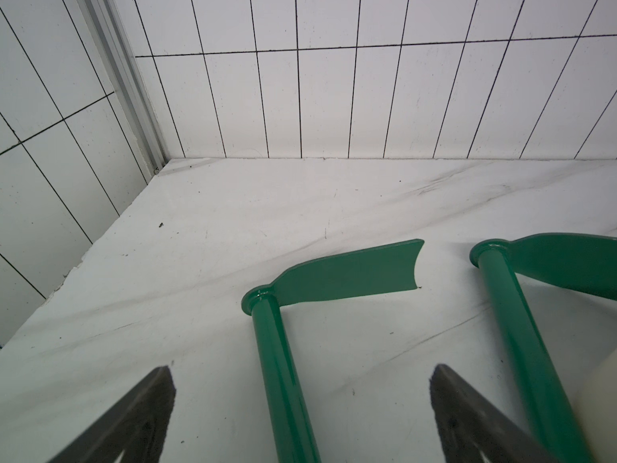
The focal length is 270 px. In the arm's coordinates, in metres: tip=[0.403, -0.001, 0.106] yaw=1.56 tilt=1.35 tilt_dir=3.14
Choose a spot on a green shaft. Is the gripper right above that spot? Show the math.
Green shaft: pixel (291, 427)
Spot straight below the gripper: (295, 440)
Offset right in the image ≈ -0.002 m
Offset up in the image ≈ 0.006 m
Image right, in the arm's axes = (cos(yaw), sin(yaw)) = (cos(1.56), sin(1.56)) = (0.011, 1.000)
Image up, in the arm's axes = (-sin(yaw), cos(yaw)) = (-1.000, 0.011)
Move = offset right · image right + offset up · image up = -0.002 · (0.011, 1.000) + 0.006 · (-1.000, 0.011) = (-0.006, -0.002) m
Goal = tip + move = (0.403, -0.001) + (-0.006, -0.002) = (0.397, -0.003) m
Length of the move = √((-0.006)² + (-0.002)²) = 0.006 m
Lined up (within 0.02 m)? 0.006 < 0.02, so yes
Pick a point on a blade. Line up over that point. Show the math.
Blade: pixel (605, 259)
Spot straight below the gripper: (295, 440)
Offset right in the image ≈ 0.227 m
Offset up in the image ≈ 0.092 m
Image right, in the arm's axes = (cos(yaw), sin(yaw)) = (cos(1.56), sin(1.56)) = (0.011, 1.000)
Image up, in the arm's axes = (-sin(yaw), cos(yaw)) = (-1.000, 0.011)
Move = offset right · image right + offset up · image up = 0.227 · (0.011, 1.000) + 0.092 · (-1.000, 0.011) = (-0.090, 0.228) m
Goal = tip + move = (0.403, -0.001) + (-0.090, 0.228) = (0.313, 0.227) m
Length of the move = √((-0.090)² + 0.228²) = 0.245 m
Lined up to begin with (within 0.02 m)? 0.245 ≥ 0.02, so no
